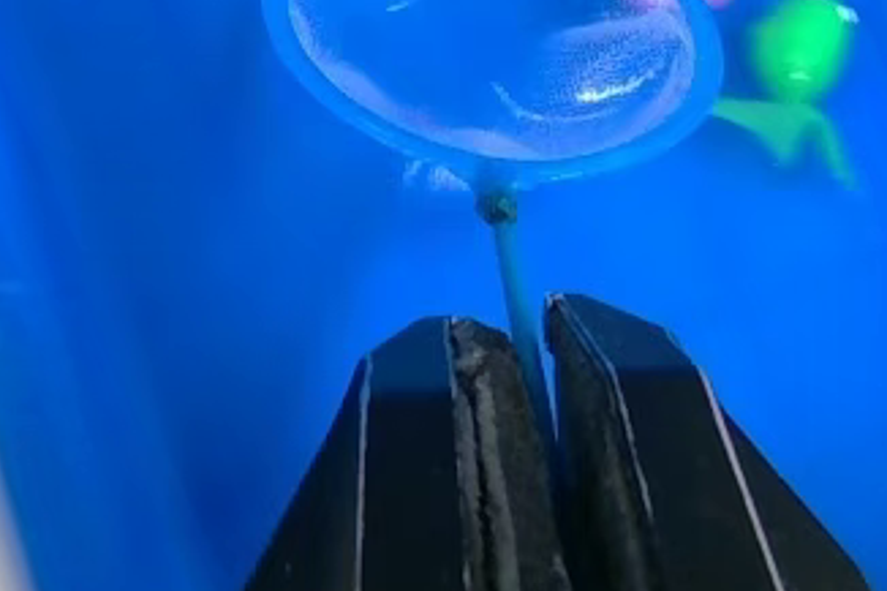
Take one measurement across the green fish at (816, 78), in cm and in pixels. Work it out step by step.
Physical span ≈ 3.3 cm
Edges: (775, 160), (851, 9)
Apparent span = √((851 − 775)² + (160 − 9)²) = 169 px
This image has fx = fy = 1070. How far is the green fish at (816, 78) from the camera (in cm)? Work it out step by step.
Depth = focal length × physical span ÷ apparent span = 1070 × 3.3 ÷ 169 = 20.9 cm
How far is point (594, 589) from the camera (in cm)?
6.7
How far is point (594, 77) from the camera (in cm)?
16.8
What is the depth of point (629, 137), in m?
0.161
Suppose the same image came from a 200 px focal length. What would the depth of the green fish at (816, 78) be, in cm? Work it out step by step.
Depth = focal length × physical span ÷ apparent span = 200 × 3.3 ÷ 169 = 3.9 cm
